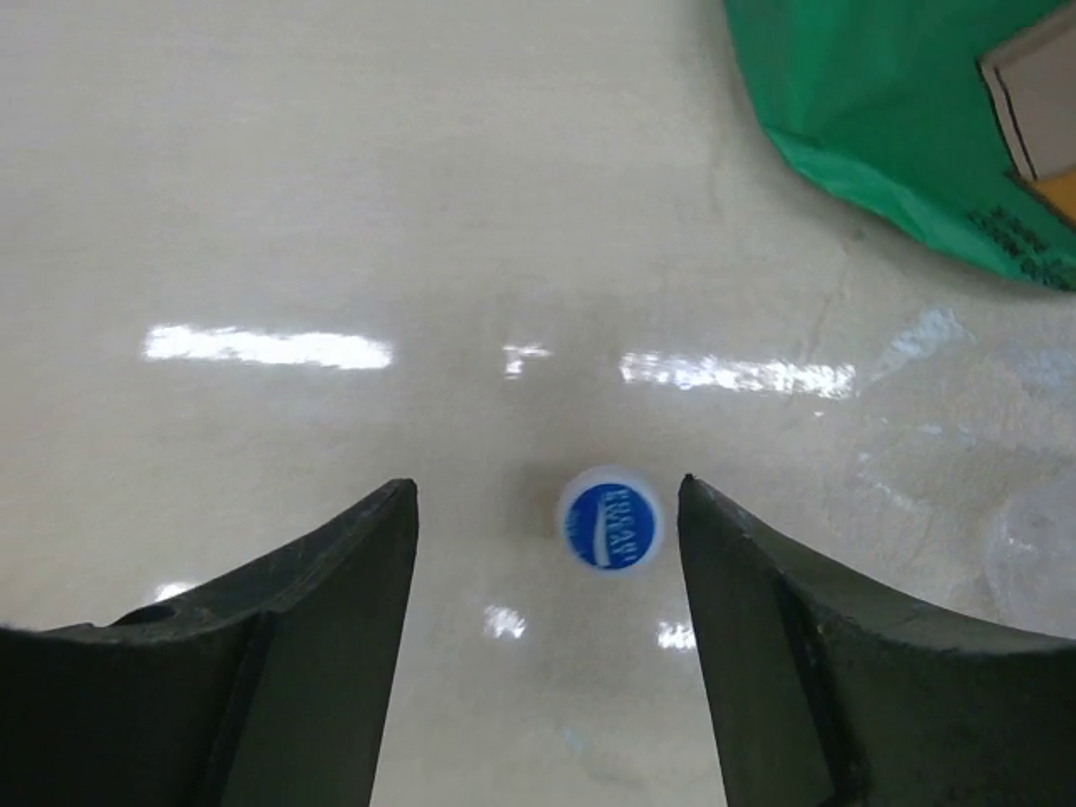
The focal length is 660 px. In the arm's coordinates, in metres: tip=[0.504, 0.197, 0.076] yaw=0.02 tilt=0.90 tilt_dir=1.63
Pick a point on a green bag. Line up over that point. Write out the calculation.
Green bag: pixel (928, 110)
Where the gripper would land: (556, 477)
Error right in the picture ≈ 0.084 m
Error up in the picture ≈ 0.083 m
Picture right, in the arm's axes = (cos(yaw), sin(yaw)) = (cos(0.02), sin(0.02)) = (1.000, 0.020)
Picture up, in the arm's axes = (-sin(yaw), cos(yaw)) = (-0.020, 1.000)
Move = error right × picture right + error up × picture up = 0.084 × (1.000, 0.020) + 0.083 × (-0.020, 1.000) = (0.082, 0.085) m
Goal = tip + move = (0.504, 0.197) + (0.082, 0.085) = (0.586, 0.282) m
Length of the move = √(0.082² + 0.085²) = 0.118 m
Lined up before moving (within 0.02 m)? 0.118 ≥ 0.02, so no
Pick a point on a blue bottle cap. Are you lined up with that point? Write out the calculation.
Blue bottle cap: pixel (611, 520)
Where the gripper would land: (556, 477)
Error right in the picture ≈ 0.016 m
Error up in the picture ≈ -0.010 m
Picture right, in the arm's axes = (cos(yaw), sin(yaw)) = (cos(0.02), sin(0.02)) = (1.000, 0.020)
Picture up, in the arm's axes = (-sin(yaw), cos(yaw)) = (-0.020, 1.000)
Move = error right × picture right + error up × picture up = 0.016 × (1.000, 0.020) + (-0.010) × (-0.020, 1.000) = (0.016, -0.010) m
Goal = tip + move = (0.504, 0.197) + (0.016, -0.010) = (0.520, 0.187) m
Length of the move = √(0.016² + (-0.010)²) = 0.019 m
Lined up (within 0.02 m)? 0.019 < 0.02, so yes
